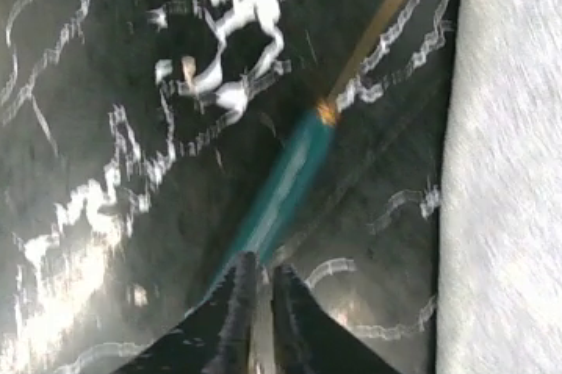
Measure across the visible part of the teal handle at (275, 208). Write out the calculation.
True size ≈ 1.4 cm
Endpoints: (255, 197), (291, 217)
Size in the image = √((291 - 255)² + (217 - 197)²) = 41 px
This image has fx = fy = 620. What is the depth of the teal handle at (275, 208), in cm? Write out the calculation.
Depth = focal length · true size / size in the image = 620 · 1.4 / 41 = 21.2 cm
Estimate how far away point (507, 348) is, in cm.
22.8
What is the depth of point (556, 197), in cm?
22.2
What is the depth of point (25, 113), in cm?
19.1
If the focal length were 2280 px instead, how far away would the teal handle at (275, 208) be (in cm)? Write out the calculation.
Depth = focal length · true size / size in the image = 2280 · 1.4 / 41 = 77.9 cm
